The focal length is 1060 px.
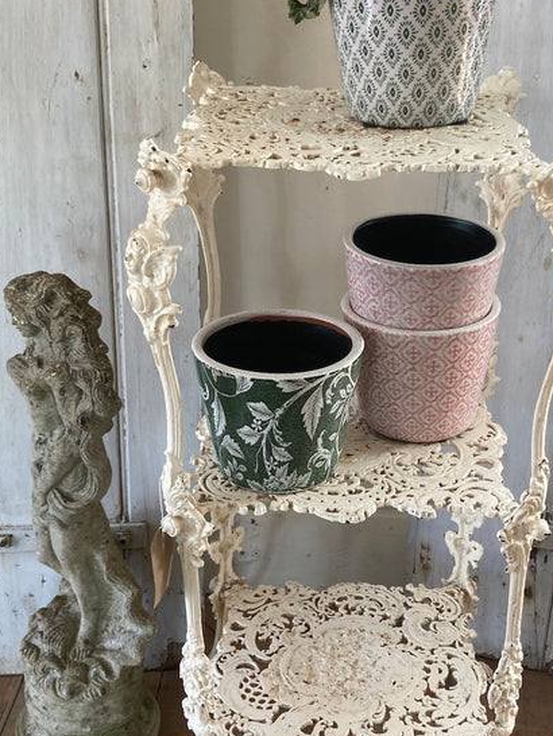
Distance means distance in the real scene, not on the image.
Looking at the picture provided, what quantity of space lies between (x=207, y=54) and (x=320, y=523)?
73 cm

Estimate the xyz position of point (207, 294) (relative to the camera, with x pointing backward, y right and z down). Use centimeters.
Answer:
(-139, -9, -10)

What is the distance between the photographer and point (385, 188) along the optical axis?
147 centimetres

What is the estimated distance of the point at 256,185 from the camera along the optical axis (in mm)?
1470

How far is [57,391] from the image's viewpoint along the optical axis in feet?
4.27

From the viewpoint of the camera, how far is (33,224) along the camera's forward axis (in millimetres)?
1392

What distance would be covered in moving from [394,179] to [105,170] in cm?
40

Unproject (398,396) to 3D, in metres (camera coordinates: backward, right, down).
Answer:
(-1.12, 0.13, 0.03)

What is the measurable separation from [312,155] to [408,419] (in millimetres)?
319

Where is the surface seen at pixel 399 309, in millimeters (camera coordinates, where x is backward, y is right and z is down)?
(-1090, 128, -61)

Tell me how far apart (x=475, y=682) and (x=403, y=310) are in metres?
0.52

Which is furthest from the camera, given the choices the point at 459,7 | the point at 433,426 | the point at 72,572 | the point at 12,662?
the point at 12,662

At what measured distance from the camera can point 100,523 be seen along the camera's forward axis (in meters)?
1.41

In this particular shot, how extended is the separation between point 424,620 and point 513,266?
0.49 metres

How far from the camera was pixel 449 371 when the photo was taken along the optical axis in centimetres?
110

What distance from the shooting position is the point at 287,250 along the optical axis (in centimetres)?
151

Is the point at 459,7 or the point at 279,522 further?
the point at 279,522

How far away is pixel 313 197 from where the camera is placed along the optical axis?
1.48 m

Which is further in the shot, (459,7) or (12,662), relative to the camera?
(12,662)

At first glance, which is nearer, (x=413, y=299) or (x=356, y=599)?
(x=413, y=299)

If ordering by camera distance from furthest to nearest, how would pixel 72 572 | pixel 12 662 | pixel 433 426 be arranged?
pixel 12 662 > pixel 72 572 > pixel 433 426

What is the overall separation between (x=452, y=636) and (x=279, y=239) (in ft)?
1.94

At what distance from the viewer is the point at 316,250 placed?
151 centimetres
